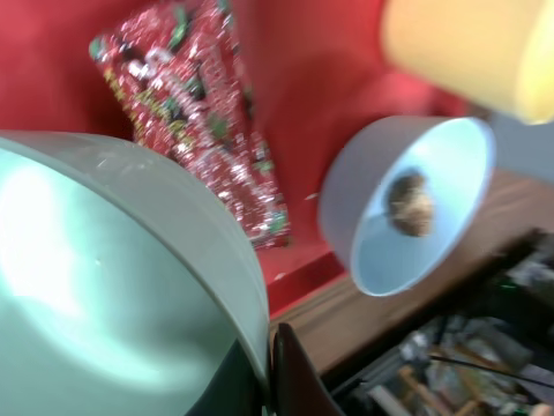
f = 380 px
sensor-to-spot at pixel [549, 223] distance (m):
0.56
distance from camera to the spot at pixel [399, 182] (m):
0.26
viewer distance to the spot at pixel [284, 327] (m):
0.09
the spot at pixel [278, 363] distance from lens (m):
0.07
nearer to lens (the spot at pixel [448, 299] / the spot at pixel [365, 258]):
spot at pixel [365, 258]
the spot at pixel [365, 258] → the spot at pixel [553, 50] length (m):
0.15
